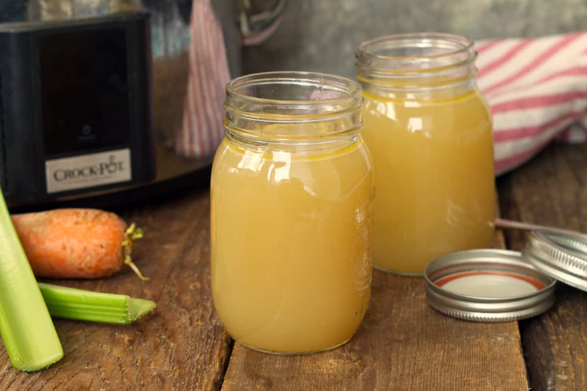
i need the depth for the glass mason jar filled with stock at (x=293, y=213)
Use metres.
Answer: 0.574m
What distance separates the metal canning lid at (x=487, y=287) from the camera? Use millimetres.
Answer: 670mm
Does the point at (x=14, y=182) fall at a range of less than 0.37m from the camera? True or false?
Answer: False
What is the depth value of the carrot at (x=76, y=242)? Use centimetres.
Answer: 69.1cm
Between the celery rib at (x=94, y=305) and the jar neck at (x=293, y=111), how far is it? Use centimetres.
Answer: 15.6cm
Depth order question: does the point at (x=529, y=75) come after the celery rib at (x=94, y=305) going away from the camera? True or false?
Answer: True
